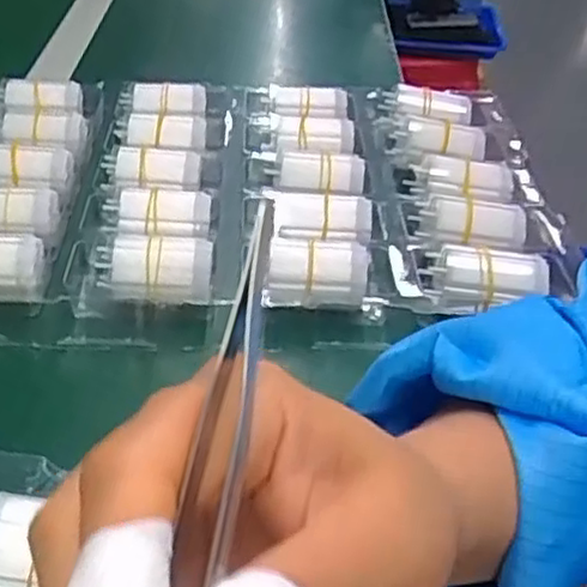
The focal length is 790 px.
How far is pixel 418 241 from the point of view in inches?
19.30

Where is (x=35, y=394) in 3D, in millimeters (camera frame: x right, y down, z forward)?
(-144, 57, 426)

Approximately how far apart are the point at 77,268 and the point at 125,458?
0.34 m

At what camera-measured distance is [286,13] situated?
5.289ft

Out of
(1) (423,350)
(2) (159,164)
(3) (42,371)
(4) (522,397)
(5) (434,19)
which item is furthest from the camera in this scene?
(5) (434,19)

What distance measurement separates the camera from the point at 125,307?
436mm

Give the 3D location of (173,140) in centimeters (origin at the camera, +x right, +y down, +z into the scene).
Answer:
(-8.8, -11.0, 56.9)

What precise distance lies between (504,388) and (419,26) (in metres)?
1.38

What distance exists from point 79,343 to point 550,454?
0.26m

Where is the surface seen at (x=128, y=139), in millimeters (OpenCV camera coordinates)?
(-120, -112, 569)

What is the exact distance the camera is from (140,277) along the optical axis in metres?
0.43

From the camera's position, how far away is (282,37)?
5.623 feet

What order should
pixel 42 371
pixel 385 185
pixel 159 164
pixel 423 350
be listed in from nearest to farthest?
pixel 423 350 → pixel 42 371 → pixel 159 164 → pixel 385 185

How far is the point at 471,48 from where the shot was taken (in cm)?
154.4

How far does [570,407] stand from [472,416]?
0.111 feet

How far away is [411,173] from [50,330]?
267 millimetres

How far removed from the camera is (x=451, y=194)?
1.658 ft

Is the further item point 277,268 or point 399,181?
point 399,181

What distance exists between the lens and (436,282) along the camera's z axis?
45.7cm

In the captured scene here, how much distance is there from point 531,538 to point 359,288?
217mm

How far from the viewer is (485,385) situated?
274mm

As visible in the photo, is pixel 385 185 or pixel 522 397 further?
pixel 385 185

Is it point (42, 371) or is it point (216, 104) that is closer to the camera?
point (42, 371)
